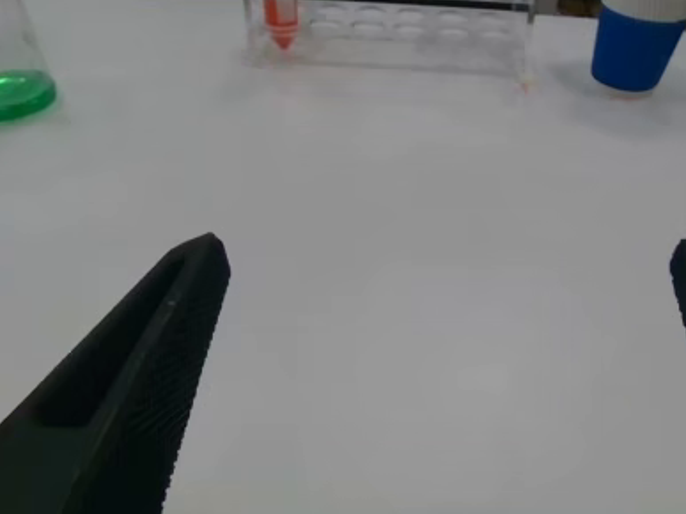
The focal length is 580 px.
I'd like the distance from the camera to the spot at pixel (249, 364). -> ~279 millimeters
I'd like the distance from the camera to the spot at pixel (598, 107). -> ~463 millimeters
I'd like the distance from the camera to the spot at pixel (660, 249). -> ~333 millimeters
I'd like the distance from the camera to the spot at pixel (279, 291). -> ~316 millimeters
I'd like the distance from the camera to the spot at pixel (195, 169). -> ~403 millimeters
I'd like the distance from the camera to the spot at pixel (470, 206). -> ~368 millimeters
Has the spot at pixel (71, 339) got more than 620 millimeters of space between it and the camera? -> nope
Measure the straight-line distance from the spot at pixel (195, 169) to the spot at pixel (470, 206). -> ~186 millimeters
